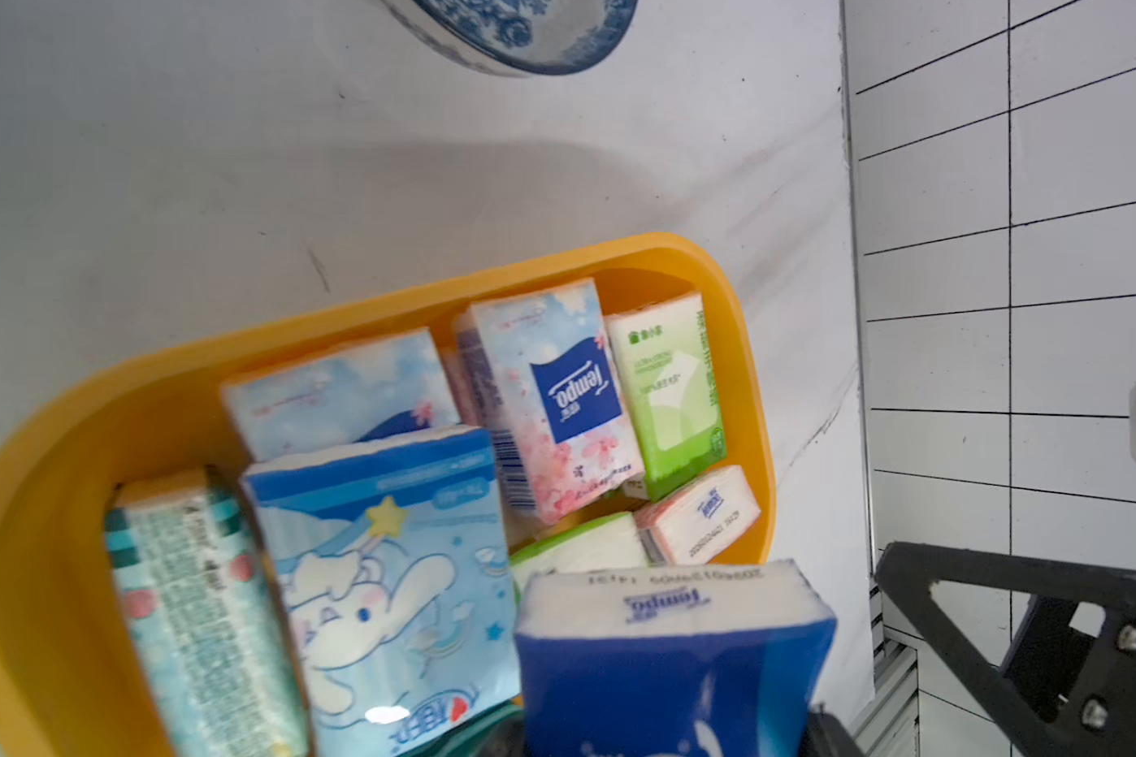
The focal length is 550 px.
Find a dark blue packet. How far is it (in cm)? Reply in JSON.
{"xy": [673, 665], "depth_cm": 7.8}
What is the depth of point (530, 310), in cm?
18.2
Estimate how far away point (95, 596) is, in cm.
13.4
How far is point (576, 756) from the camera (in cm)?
8.1
